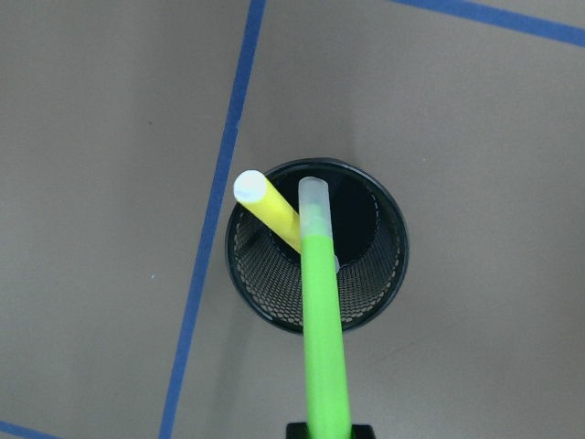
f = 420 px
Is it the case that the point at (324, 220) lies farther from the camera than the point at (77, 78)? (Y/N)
N

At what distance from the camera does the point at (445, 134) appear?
~279 millimeters

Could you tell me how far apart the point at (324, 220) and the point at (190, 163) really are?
~139 millimeters

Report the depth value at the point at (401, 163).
~285 millimeters

